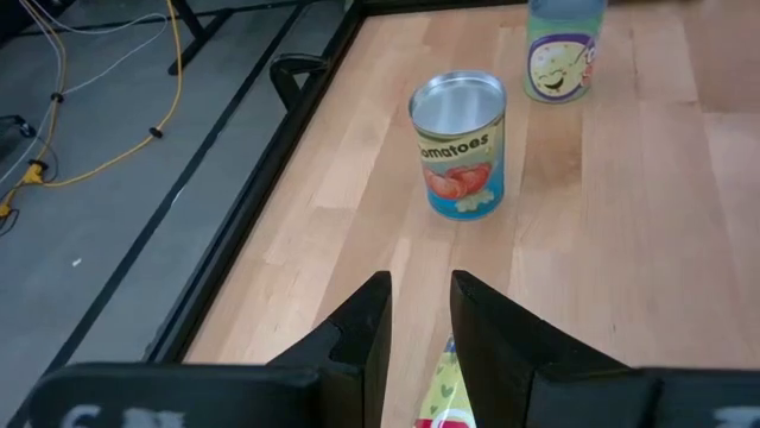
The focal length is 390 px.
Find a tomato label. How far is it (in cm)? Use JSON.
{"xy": [463, 159], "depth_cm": 26.9}
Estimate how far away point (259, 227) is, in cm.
37.8
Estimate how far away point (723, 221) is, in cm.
27.9
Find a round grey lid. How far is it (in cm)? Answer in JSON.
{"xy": [457, 102], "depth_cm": 26.4}
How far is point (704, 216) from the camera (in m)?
0.28
